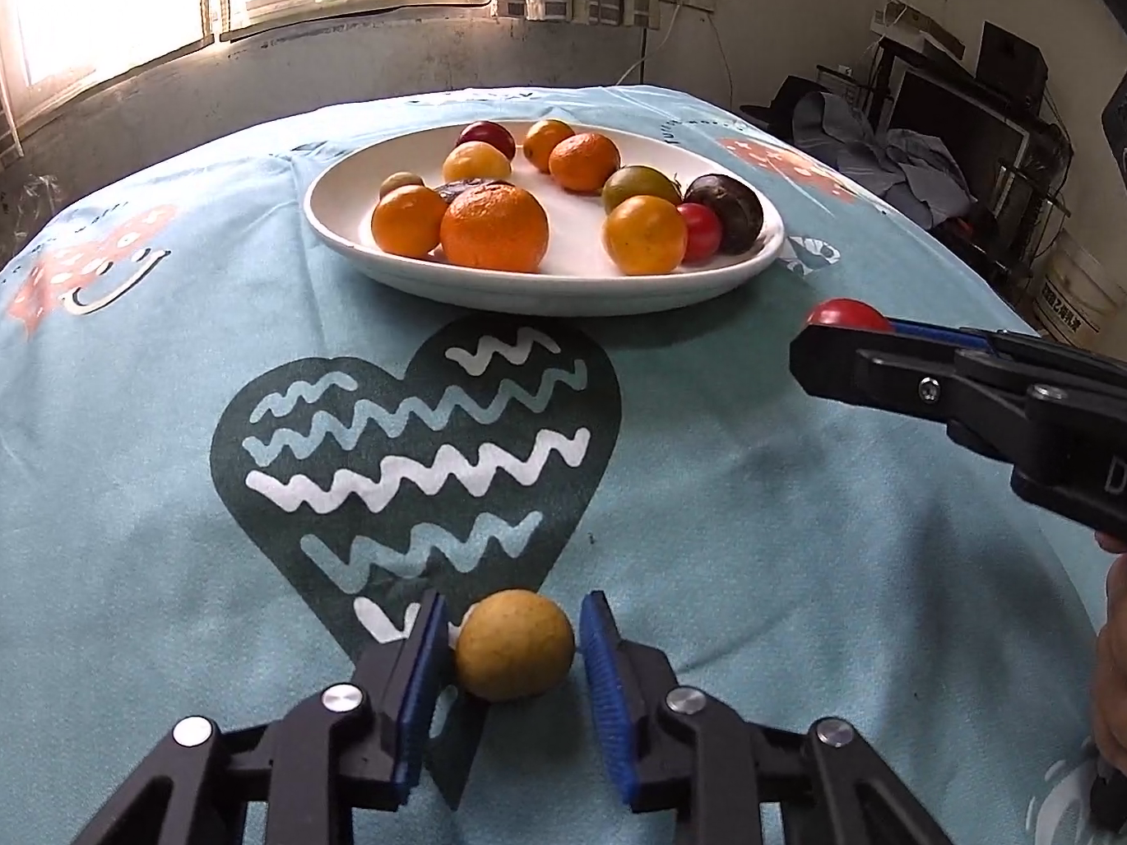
- Planning a pinch grasp: is the small yellow-brown fruit located at (515, 647) narrower than the 1 cm finger gap?
- No.
- What is the distance between the teal cloth located at (101, 463) and the small yellow-brown fruit located at (515, 647), measured point to point? Tell me briefly.
- 17 cm
